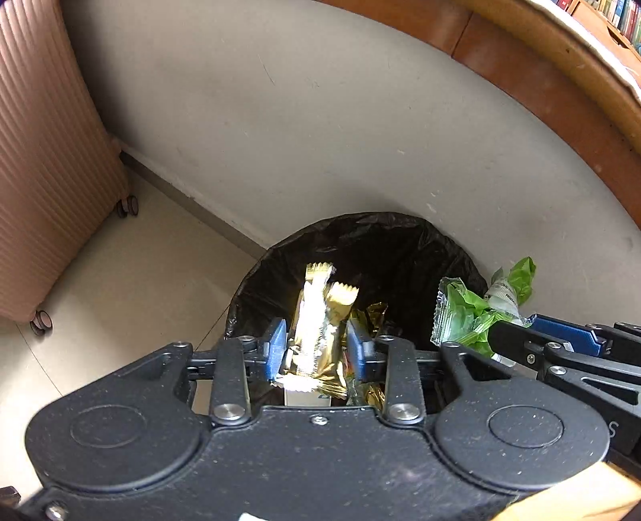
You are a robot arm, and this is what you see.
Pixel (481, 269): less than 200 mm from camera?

no

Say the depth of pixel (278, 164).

~392 mm

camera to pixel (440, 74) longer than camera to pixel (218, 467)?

yes

